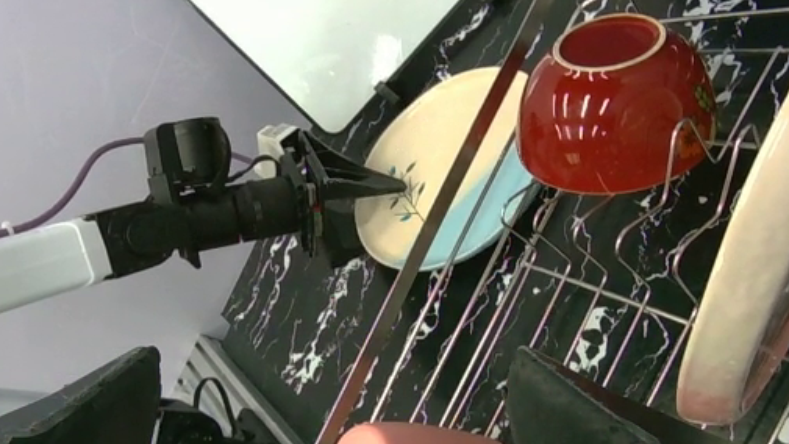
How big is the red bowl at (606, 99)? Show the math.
Actual span ≈ 10.4 cm
Edge pixels: (617, 14), (617, 193)
Apparent span = 193 − 14 = 179 px
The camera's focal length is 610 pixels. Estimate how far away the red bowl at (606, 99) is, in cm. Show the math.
Distance from the camera = focal length × actual span / apparent span = 610 × 10.4 / 179 = 35.4 cm
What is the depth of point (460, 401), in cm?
47.8
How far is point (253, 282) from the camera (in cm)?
82.4
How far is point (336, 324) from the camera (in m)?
0.643
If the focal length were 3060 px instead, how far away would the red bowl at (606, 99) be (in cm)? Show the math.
Distance from the camera = focal length × actual span / apparent span = 3060 × 10.4 / 179 = 177.8 cm
